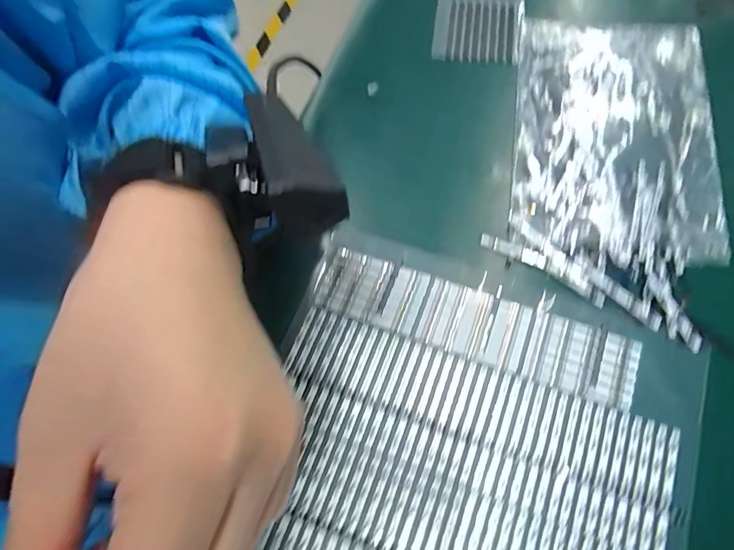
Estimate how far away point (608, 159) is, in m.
0.278
